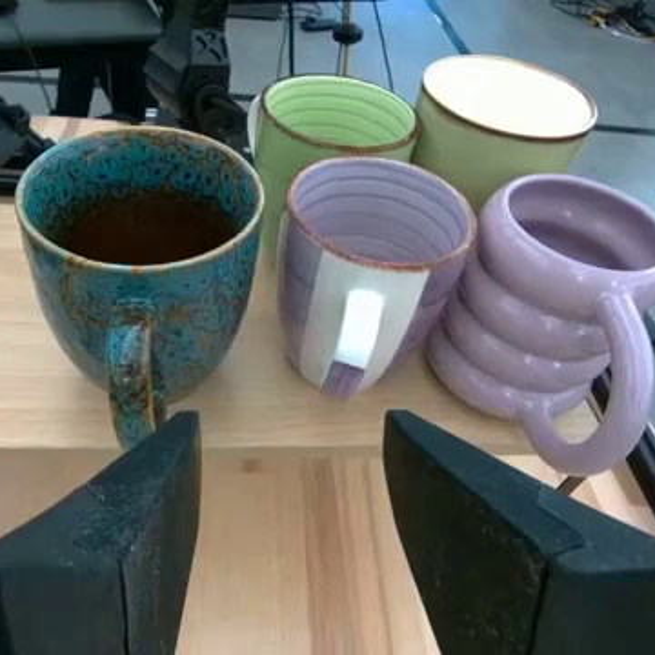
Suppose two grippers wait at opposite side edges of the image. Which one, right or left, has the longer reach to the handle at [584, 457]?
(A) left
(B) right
A
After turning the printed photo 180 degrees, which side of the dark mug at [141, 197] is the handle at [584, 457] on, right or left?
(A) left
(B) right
A
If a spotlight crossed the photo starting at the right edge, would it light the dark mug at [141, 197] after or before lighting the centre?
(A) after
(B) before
A
